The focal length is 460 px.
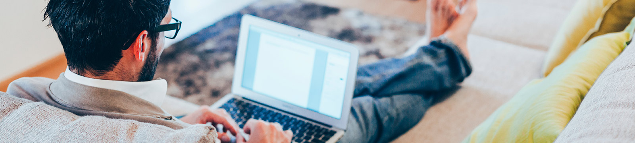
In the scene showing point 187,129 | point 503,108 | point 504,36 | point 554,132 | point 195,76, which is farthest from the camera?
point 195,76

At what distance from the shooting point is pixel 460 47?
152cm

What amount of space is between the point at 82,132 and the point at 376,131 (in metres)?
0.80

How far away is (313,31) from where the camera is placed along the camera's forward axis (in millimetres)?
2668

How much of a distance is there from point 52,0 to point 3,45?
160 cm

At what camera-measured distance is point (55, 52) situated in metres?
2.34

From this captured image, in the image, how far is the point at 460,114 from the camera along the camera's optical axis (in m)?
1.30

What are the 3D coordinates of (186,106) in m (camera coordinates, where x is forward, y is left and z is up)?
(1.33, 0.38, -0.10)

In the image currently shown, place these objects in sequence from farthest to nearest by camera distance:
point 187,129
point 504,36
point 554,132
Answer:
point 504,36 > point 554,132 > point 187,129

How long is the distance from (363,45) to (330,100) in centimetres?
144

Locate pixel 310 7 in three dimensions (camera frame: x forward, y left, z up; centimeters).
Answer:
(302, 4, 42)

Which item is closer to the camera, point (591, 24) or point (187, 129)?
point (187, 129)

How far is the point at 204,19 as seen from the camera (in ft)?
9.22

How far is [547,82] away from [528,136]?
0.68 feet

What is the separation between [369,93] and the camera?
1.37m

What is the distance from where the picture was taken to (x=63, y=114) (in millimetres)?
650

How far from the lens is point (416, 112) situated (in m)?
1.30

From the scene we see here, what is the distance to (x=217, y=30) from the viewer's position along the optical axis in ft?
8.75

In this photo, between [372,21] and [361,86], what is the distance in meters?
1.56

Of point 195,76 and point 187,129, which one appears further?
point 195,76

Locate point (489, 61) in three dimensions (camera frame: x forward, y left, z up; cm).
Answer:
(157, -58, 3)

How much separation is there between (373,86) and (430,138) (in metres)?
0.24

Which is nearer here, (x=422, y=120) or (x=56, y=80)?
(x=56, y=80)
